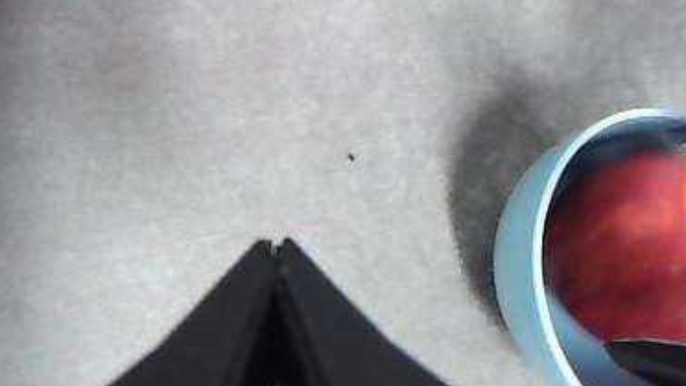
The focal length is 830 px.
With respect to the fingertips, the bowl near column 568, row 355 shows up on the right side of the frame.
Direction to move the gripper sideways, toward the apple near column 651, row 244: right.
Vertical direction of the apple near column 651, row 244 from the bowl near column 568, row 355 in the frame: up
